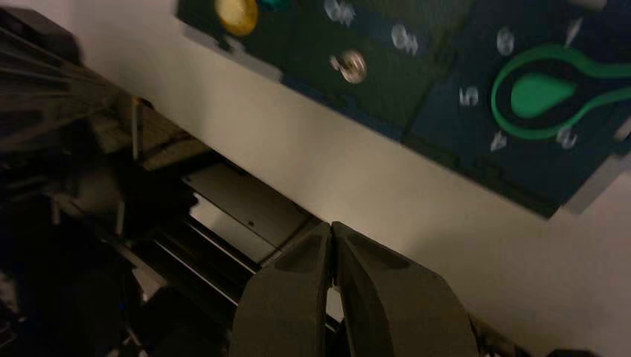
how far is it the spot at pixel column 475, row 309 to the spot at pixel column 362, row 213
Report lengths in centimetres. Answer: Approximately 15.2 centimeters
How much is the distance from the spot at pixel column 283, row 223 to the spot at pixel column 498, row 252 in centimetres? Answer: Approximately 33.5 centimeters
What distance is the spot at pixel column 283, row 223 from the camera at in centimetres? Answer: Approximately 54.2 centimeters
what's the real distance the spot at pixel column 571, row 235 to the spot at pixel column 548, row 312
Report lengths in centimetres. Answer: Approximately 8.3 centimeters
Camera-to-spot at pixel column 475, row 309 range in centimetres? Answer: Approximately 32.3 centimeters
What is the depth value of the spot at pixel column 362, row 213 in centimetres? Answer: Approximately 34.3 centimeters
